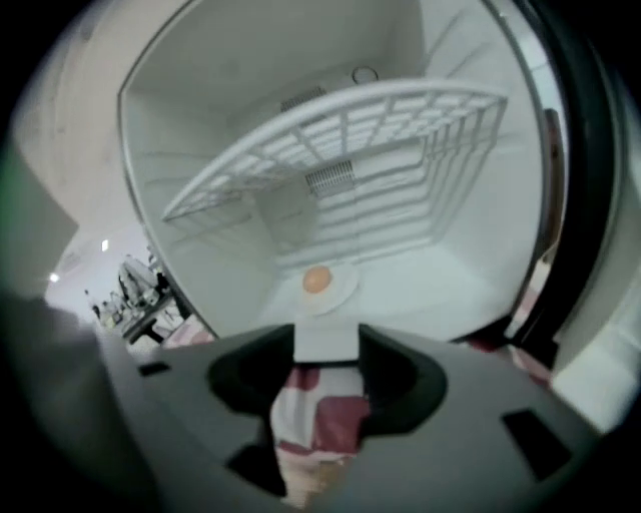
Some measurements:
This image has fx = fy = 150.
Input: Can you tell how far the brown egg located at (316, 279) is from the camera? Round it. Use a full sentence.
Output: From the look of it, the brown egg located at (316, 279) is 26 cm from the camera.
Input: How much jaw opening does the brown egg located at (316, 279) require? Round it. Use a full sentence.
Output: The brown egg located at (316, 279) is roughly 6 cm across.
